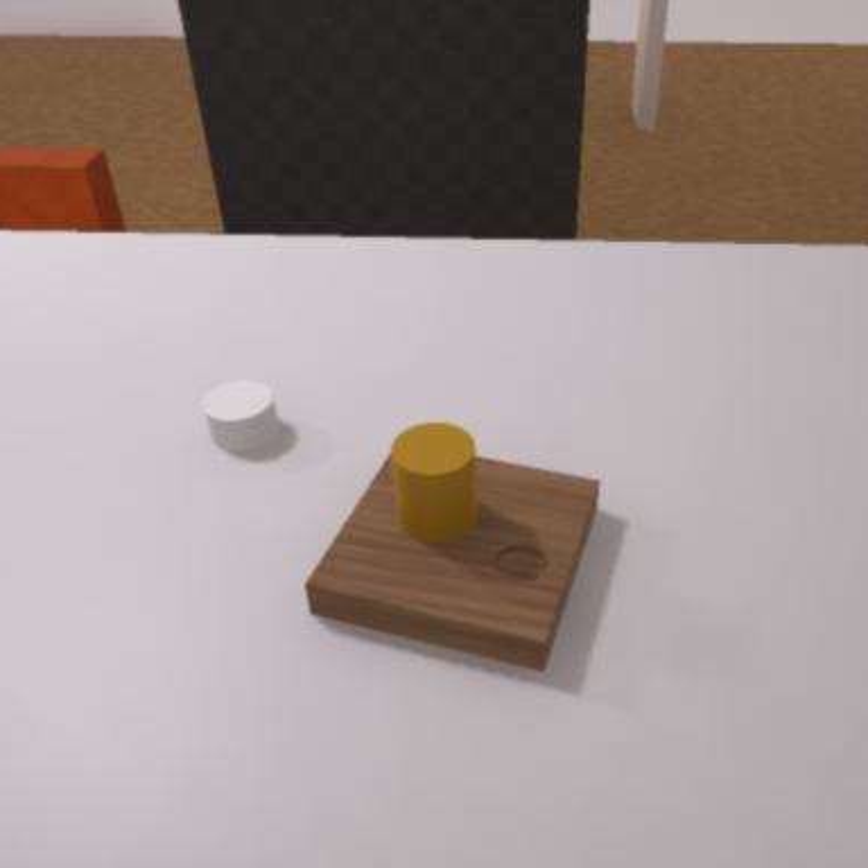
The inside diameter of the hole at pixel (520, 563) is 2.7 cm.
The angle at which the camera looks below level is 37 degrees.
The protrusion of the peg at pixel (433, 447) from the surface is 4.7 cm.
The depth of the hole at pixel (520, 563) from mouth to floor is 0.3 cm.
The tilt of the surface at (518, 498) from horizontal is 0 degrees.
